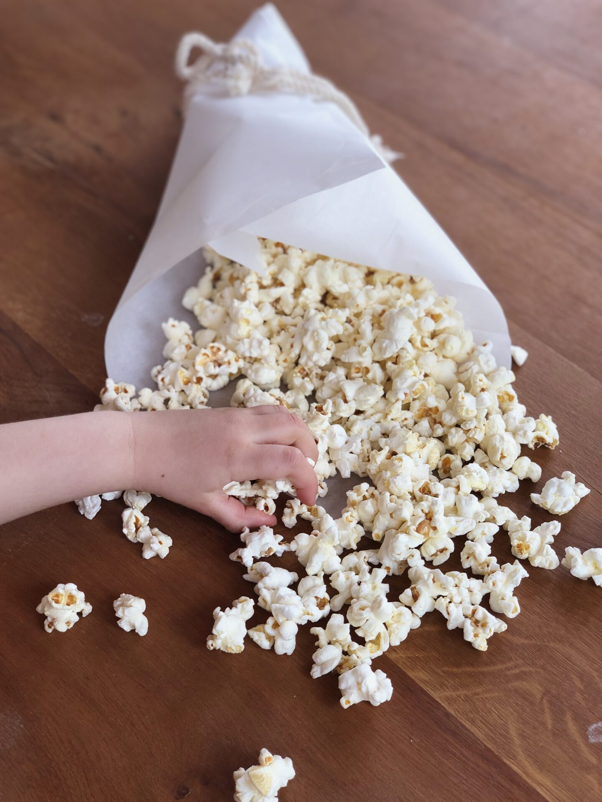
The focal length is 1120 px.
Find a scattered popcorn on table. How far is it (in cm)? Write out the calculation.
Pixel: (560, 494)
Edge pixels: (533, 503), (584, 485)
Span in pixels = sqrt((584 - 533)**2 + (503 - 485)**2) = 54 px
Physical span ~ 2.8 cm
Depth = focal length * physical span / span in pixels = 1120 * 2.8 / 54 = 58.1 cm
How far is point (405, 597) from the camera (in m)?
0.542
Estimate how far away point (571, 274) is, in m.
0.708
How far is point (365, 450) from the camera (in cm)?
59.2
